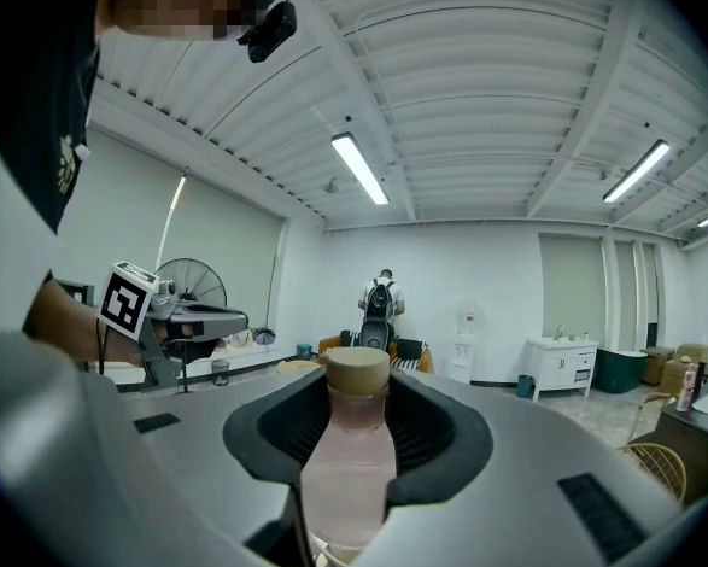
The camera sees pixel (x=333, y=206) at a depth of 3.30 m.
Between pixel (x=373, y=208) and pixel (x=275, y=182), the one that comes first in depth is pixel (x=275, y=182).
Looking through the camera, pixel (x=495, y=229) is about 2.52 m away.
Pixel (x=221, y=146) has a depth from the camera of 1.68 m.
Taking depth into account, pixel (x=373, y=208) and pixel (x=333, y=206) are 0.75 m apart.
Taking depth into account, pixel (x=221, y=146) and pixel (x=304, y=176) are 1.20 m apart.
